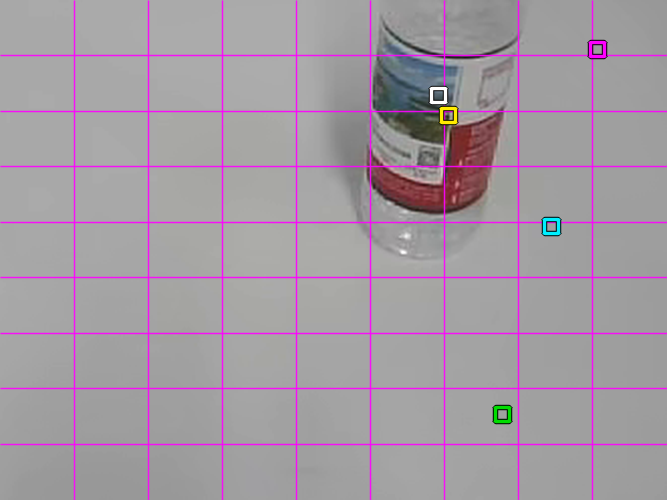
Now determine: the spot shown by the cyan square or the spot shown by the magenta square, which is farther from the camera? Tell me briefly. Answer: The spot shown by the magenta square is further away.
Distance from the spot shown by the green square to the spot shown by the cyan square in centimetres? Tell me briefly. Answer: 13.1 centimetres
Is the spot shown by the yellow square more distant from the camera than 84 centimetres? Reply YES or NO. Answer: NO.
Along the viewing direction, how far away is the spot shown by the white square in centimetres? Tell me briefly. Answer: Maybe 42.8 centimetres.
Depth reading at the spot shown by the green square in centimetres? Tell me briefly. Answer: I'd say 43.2 centimetres.
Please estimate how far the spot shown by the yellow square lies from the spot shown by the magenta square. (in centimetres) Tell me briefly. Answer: 25.7 centimetres or so.
